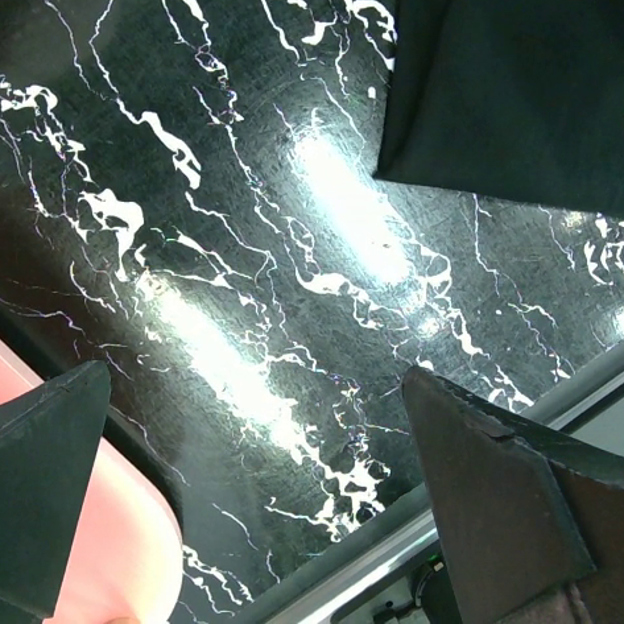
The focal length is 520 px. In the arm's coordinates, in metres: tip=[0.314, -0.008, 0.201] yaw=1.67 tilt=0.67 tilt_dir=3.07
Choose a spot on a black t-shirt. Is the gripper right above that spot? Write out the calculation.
Black t-shirt: pixel (538, 83)
Spot straight below the gripper: (222, 281)
Gap right in the picture ≈ 0.203 m
Gap up in the picture ≈ 0.127 m
Picture right, in the arm's axes = (cos(yaw), sin(yaw)) = (cos(1.67), sin(1.67)) = (-0.099, 0.995)
Picture up, in the arm's axes = (-sin(yaw), cos(yaw)) = (-0.995, -0.099)
Move = gap right × picture right + gap up × picture up = 0.203 × (-0.099, 0.995) + 0.127 × (-0.995, -0.099) = (-0.146, 0.189) m
Goal = tip + move = (0.314, -0.008) + (-0.146, 0.189) = (0.168, 0.181) m
Distance to move = √((-0.146)² + 0.189²) = 0.239 m
Lined up (within 0.02 m)? 0.239 ≥ 0.02, so no
